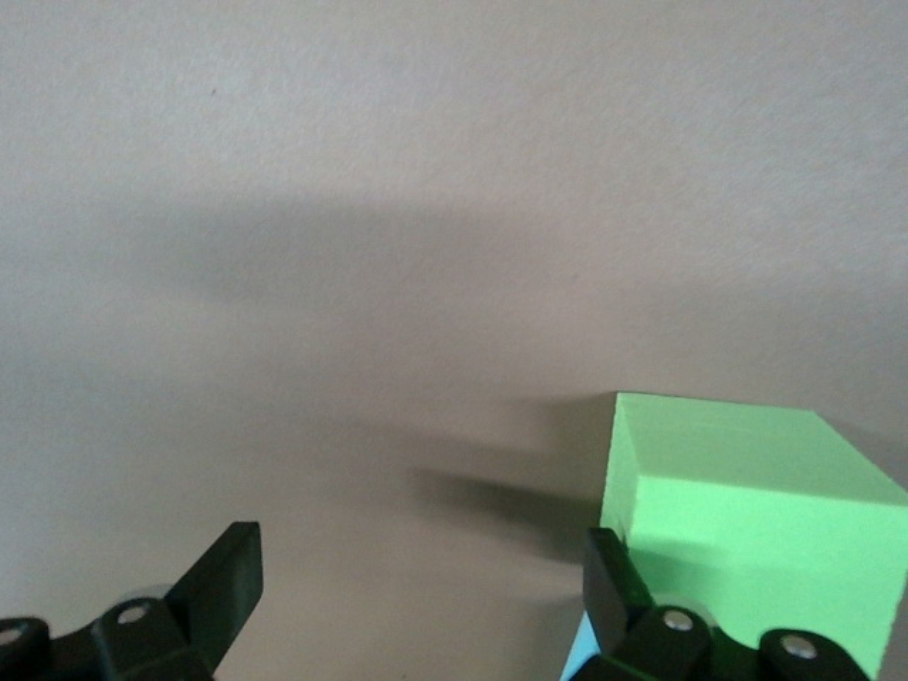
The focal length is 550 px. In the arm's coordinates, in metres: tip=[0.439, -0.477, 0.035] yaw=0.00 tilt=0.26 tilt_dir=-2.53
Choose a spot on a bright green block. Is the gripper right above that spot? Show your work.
Bright green block: at (748, 511)
Spot straight below the gripper: (453, 490)
Gap right in the picture: about 0.082 m
Gap up in the picture: about 0.032 m (as if seen from straight overhead; perspective puts the point's pixel below the landing spot)
Picture right, in the arm's axes = (cos(yaw), sin(yaw)) = (cos(0.00), sin(0.00)) = (1.000, 0.000)
Picture up, in the arm's axes = (-sin(yaw), cos(yaw)) = (0.000, 1.000)
Move = gap right * picture right + gap up * picture up = 0.082 * (1.000, 0.000) + 0.032 * (0.000, 1.000) = (0.082, 0.032) m
Goal = tip + move = (0.439, -0.477) + (0.082, 0.032) = (0.521, -0.445) m
Distance to move = sqrt(0.082^2 + 0.032^2) = 0.088 m
Lined up (within 0.02 m)? 0.088 >= 0.02, so no
